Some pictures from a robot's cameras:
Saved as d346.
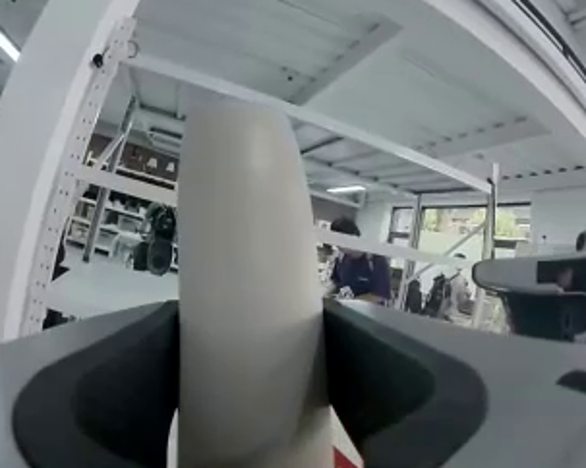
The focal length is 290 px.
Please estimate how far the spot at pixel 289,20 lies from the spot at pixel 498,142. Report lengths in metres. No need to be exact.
approx. 2.6 metres
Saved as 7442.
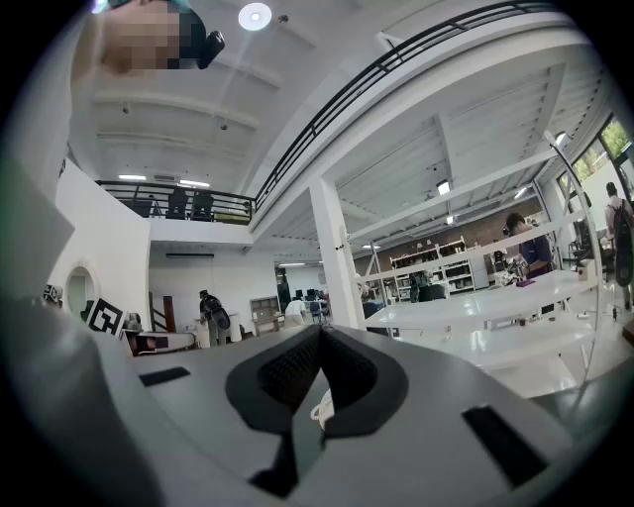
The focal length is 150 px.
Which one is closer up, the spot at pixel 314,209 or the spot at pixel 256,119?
the spot at pixel 314,209
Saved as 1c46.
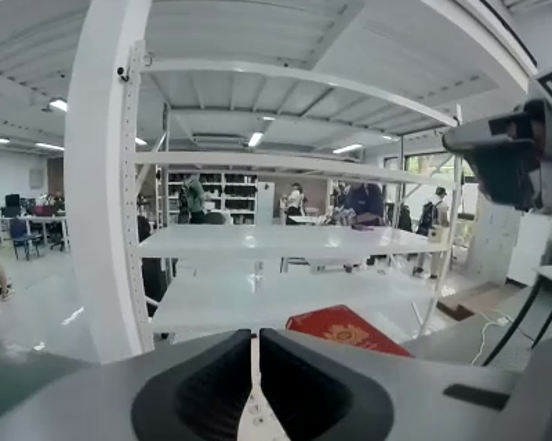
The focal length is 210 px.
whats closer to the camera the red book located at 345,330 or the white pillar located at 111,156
the red book
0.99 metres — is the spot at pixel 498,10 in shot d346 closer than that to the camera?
no
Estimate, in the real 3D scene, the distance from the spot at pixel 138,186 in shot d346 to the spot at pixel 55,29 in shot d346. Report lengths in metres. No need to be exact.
approx. 0.6 metres
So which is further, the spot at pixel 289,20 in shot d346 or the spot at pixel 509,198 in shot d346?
the spot at pixel 509,198 in shot d346
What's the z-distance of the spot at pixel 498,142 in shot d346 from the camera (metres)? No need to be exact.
approx. 2.8 metres
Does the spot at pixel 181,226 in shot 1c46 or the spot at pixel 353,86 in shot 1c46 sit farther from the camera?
the spot at pixel 181,226 in shot 1c46
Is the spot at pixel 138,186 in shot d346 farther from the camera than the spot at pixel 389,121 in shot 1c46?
no
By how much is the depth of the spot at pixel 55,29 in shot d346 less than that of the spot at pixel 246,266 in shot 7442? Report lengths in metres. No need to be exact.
3.8 metres
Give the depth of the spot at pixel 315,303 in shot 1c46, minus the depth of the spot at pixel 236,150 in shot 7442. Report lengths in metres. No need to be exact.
-3.1 metres
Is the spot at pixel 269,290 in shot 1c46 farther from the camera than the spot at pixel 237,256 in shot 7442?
no
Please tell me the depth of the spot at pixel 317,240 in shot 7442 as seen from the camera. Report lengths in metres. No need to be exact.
approx. 4.8 metres
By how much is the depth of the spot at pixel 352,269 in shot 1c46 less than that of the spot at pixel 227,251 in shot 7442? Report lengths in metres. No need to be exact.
2.3 metres
